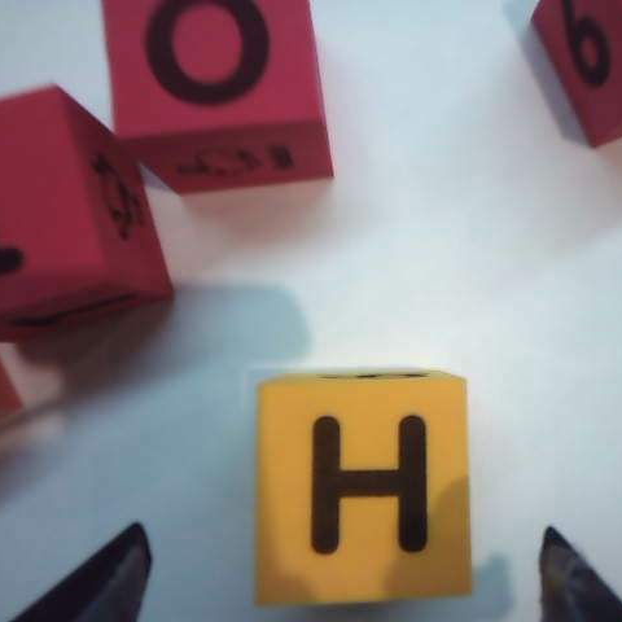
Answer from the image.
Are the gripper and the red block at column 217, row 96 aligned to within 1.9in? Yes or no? no
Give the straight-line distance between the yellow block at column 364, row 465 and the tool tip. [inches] about 1.6in
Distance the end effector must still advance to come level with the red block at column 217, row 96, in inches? about 3.3in
